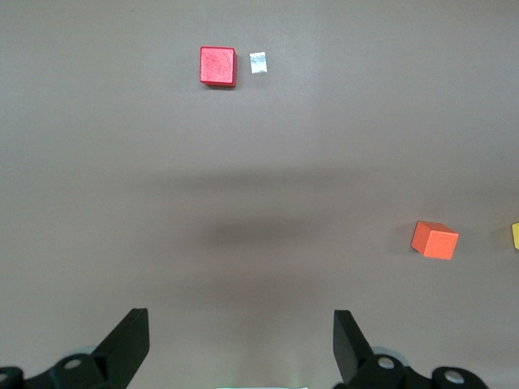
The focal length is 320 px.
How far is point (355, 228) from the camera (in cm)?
56.5
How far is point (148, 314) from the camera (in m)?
0.60
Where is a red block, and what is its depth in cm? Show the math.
Pixel: (219, 61)
Endpoints: (217, 85), (219, 47)
Apparent size = sqrt((219 - 217)^2 + (85 - 47)^2) = 38 px
Actual size ≈ 5.1 cm
Distance from the camera = focal length * actual size / apparent size = 320 * 5.1 / 38 = 42.9 cm
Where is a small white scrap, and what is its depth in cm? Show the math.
Pixel: (258, 60)
Endpoints: (257, 52), (259, 73)
Apparent size = sqrt((259 - 257)^2 + (73 - 52)^2) = 21 px
Actual size ≈ 3.2 cm
Distance from the camera = focal length * actual size / apparent size = 320 * 3.2 / 21 = 48.8 cm
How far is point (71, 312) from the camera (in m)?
0.60
